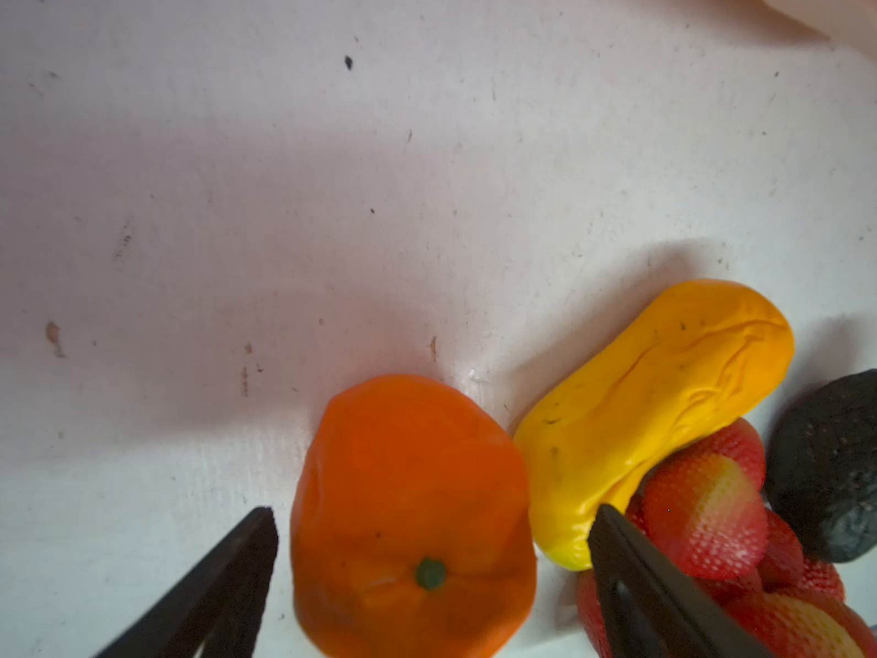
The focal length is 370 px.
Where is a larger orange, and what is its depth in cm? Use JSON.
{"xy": [397, 454], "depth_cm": 9.4}
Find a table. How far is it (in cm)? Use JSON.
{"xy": [181, 225], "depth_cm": 11.7}
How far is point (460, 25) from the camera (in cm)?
12.4
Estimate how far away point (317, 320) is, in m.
0.132
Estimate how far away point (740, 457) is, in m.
0.151
